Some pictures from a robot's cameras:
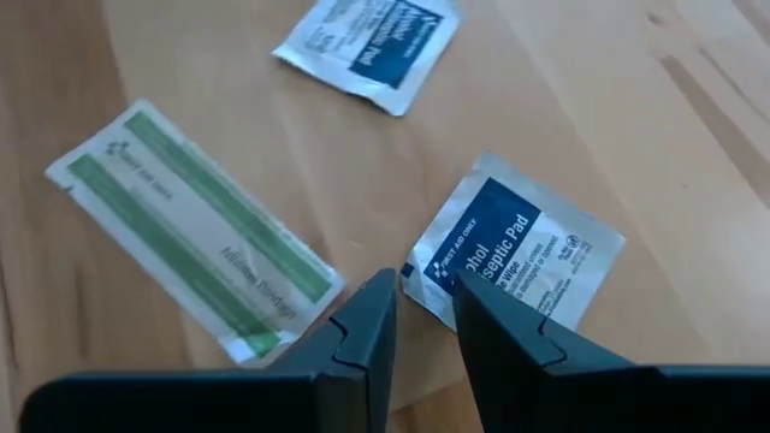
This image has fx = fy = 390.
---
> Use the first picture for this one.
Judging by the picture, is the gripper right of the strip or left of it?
right
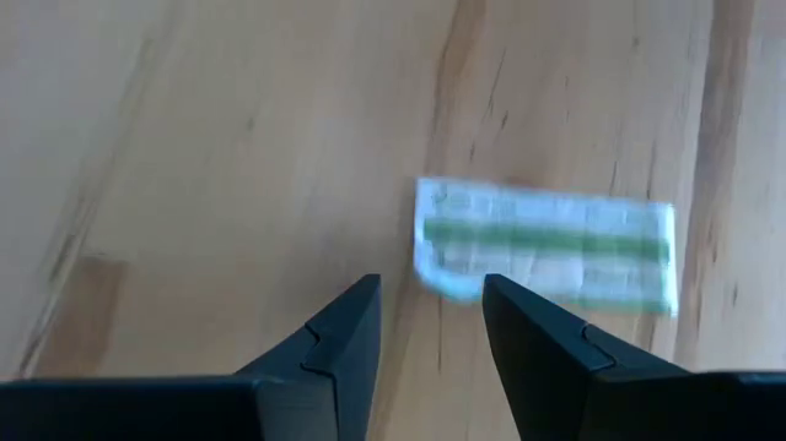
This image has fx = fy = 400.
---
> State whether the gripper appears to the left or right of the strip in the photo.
left
